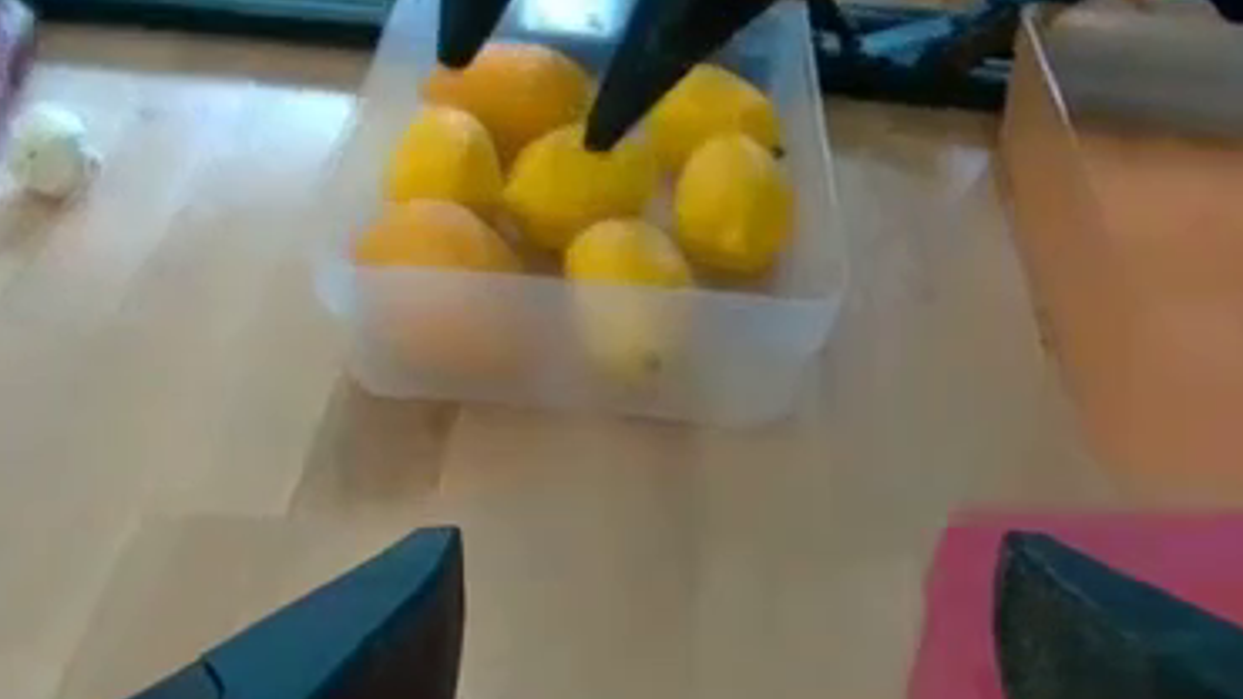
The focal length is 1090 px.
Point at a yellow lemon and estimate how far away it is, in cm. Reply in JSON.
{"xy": [734, 189], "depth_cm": 43.6}
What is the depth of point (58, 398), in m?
0.392
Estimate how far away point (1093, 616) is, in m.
0.086
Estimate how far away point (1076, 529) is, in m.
0.305
